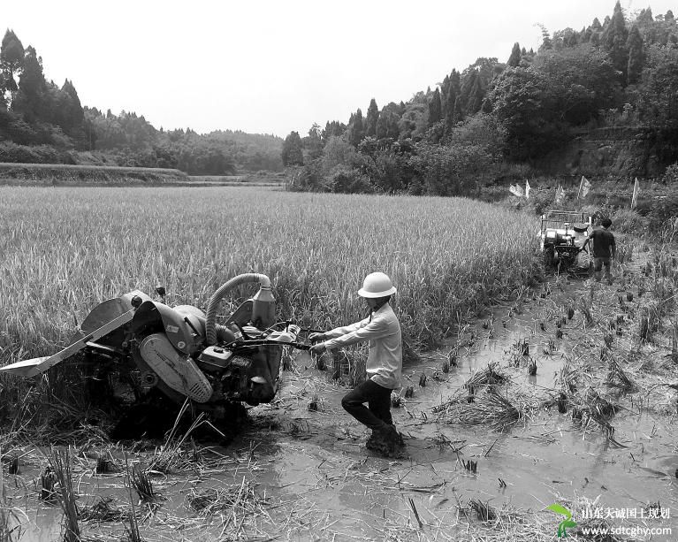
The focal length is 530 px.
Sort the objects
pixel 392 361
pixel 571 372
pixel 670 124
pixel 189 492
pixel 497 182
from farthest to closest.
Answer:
pixel 497 182
pixel 670 124
pixel 571 372
pixel 392 361
pixel 189 492

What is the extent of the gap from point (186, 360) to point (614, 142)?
3857 centimetres

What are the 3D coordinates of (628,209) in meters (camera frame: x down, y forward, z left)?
(-2.34, 20.20, -10.99)

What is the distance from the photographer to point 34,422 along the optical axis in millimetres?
3713

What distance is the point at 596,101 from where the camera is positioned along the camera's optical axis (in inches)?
1553

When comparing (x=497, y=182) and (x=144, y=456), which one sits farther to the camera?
(x=497, y=182)

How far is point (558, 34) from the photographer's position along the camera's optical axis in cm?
5338

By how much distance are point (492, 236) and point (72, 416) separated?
8.75 metres

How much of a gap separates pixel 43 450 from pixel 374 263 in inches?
183

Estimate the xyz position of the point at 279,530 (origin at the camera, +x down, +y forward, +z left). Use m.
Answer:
(1.31, 2.68, 0.30)

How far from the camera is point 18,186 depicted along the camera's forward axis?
28359mm

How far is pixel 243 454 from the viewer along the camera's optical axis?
346 centimetres

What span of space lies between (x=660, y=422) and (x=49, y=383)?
4.52 m

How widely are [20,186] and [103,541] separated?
31.5 m

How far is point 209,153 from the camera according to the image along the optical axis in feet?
239

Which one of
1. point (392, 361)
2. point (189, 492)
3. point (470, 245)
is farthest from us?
point (470, 245)

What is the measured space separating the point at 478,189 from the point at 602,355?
28.1 m

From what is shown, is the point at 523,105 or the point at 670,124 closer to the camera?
the point at 670,124

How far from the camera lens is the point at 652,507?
2.87 m

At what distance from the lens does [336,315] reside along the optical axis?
220 inches

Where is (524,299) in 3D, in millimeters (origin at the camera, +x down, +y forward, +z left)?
(434, 8172, -2845)

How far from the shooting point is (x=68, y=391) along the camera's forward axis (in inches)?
151
